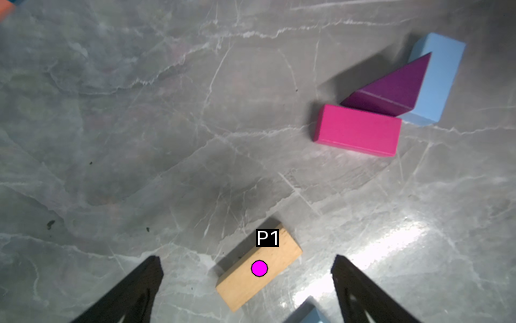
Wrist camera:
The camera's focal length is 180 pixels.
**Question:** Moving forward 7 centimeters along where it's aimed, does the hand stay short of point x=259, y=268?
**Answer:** nope

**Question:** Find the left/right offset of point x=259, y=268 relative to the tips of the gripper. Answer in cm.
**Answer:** 0.8 centimeters right

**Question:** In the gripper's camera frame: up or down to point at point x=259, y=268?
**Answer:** down

